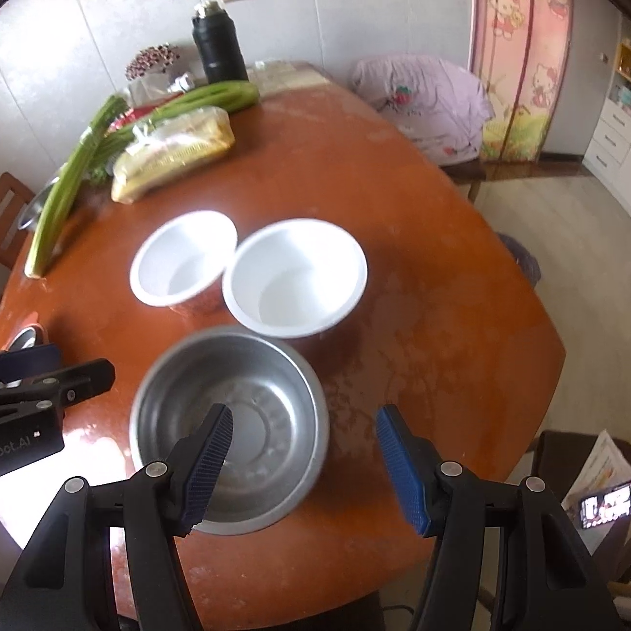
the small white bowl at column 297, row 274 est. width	10.8 cm
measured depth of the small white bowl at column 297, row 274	27.1 cm
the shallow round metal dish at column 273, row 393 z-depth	22.9 cm
